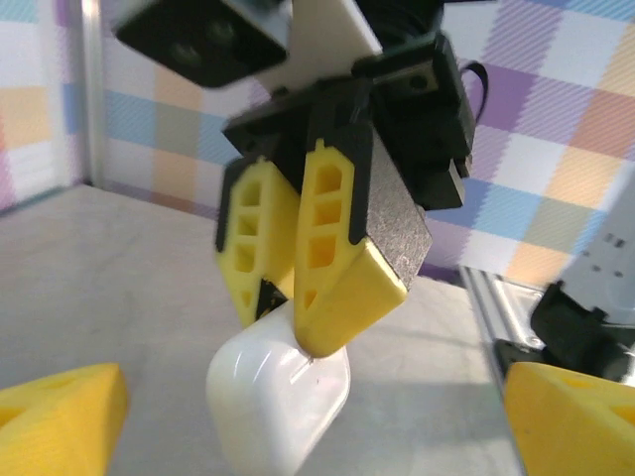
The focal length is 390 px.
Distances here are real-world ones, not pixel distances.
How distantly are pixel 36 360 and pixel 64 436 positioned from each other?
14.62 inches

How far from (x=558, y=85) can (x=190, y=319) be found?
624mm

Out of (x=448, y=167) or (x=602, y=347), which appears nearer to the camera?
(x=448, y=167)

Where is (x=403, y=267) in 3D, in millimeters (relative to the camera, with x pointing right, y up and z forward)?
(30, -9, 129)

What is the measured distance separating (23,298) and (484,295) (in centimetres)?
64.9

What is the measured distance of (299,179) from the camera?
15.3 centimetres

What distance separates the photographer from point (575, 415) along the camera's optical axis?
0.072 metres

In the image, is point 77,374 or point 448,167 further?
point 448,167

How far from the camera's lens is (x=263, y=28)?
11.3 centimetres

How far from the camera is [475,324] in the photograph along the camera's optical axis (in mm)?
566

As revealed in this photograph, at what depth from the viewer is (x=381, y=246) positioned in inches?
4.61

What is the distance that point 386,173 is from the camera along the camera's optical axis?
122mm

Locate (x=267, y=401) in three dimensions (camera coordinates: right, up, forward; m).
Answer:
(-0.012, -0.042, 0.101)

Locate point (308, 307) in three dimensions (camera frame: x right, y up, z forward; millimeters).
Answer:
(-1, -21, 118)

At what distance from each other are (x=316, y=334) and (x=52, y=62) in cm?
73.2

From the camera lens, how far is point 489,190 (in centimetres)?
66.8

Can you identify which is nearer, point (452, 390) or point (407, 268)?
point (407, 268)

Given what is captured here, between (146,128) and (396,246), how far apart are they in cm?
72.1

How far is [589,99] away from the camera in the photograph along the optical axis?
585mm

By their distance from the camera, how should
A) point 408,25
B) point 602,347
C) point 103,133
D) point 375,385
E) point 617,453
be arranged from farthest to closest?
1. point 103,133
2. point 375,385
3. point 602,347
4. point 408,25
5. point 617,453

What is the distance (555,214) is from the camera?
2.184 ft

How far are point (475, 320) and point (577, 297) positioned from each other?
214 mm

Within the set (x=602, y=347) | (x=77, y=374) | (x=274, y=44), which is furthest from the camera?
(x=602, y=347)
